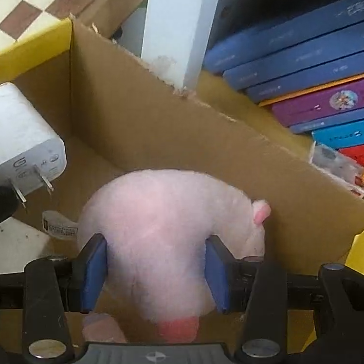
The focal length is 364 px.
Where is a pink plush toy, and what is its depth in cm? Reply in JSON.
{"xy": [166, 217], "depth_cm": 13.1}
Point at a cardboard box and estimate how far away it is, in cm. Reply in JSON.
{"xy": [166, 110], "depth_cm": 22.3}
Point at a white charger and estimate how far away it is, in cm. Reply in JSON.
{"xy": [5, 135], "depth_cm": 15.0}
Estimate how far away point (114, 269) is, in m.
0.13
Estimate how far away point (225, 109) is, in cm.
31.7
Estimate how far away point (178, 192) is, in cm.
13.7
